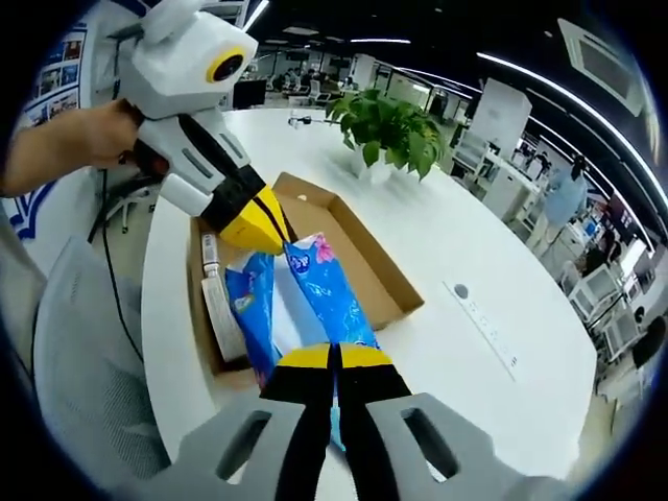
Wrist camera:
If you stretched a string from the pack near [318, 297] straight to the box near [360, 247], how long would it be? Tell me briefly.
Answer:
roughly 28.8 cm
Could you tell me how far apart point [461, 172] and point [188, 137] really are? Tell me briefly.
Answer:
The distance is about 378.0 cm.
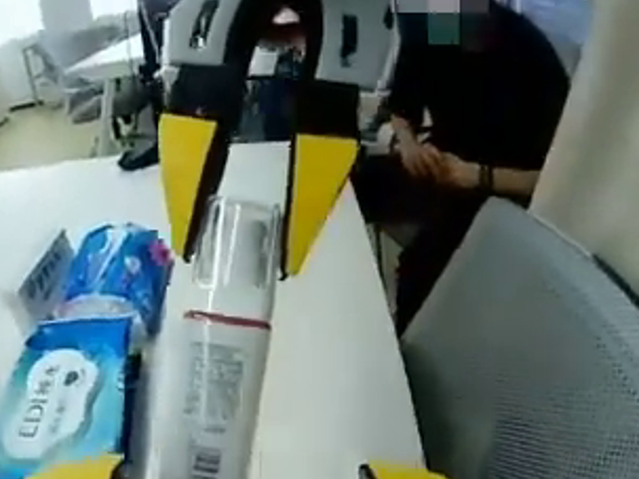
If you stretched a string from point [41, 340] straight to the blue pack near [53, 416], how long would it be? Tell me briefly.
Answer:
roughly 9.5 cm
Could you tell me how far apart point [171, 317] and point [5, 83] really are? Tell me briefly.
Answer:
The distance is about 465.7 cm.
